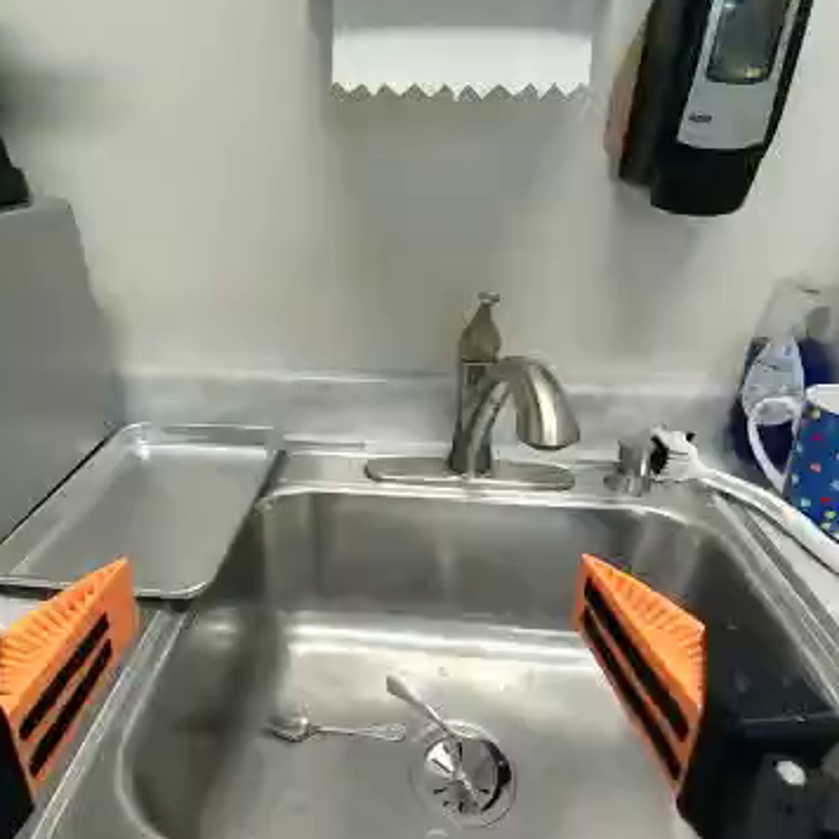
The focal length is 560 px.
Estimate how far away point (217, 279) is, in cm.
74.0
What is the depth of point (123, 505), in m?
0.667
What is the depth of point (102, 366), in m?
0.739
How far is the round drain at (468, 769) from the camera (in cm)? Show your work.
Real span: about 9.4 cm
Opposite edges: (440, 812), (489, 739)
Span in the image = sqrt((489 - 440)^2 + (812 - 739)^2) = 88 px
Distance = focal length * real span / span in the image = 560 * 9.4 / 88 = 59.8 cm
